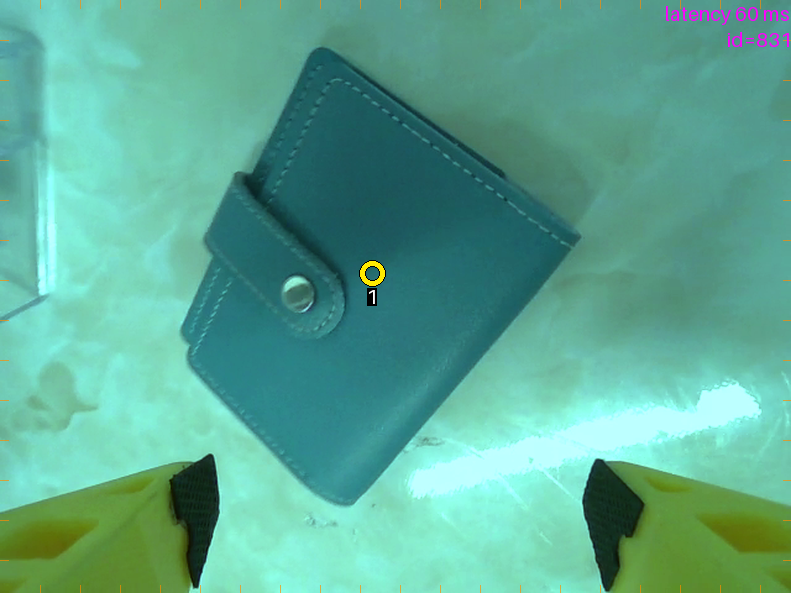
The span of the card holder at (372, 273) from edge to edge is 8.1 centimetres.
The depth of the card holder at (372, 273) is 12.2 centimetres.
